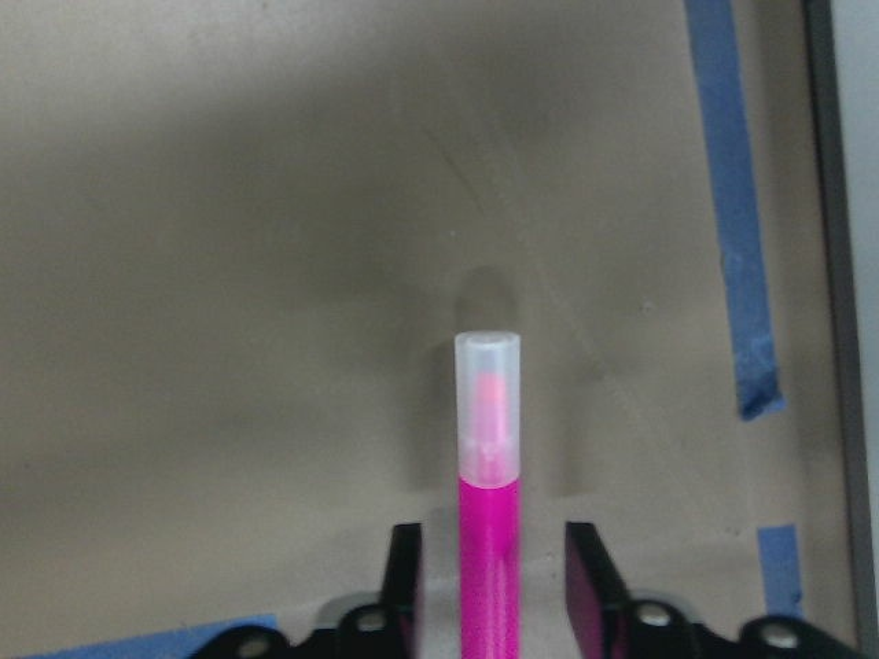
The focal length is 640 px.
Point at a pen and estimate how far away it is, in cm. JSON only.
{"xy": [486, 356], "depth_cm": 15.1}
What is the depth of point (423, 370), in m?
0.160
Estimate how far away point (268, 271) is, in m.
0.157
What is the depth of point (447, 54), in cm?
14.5
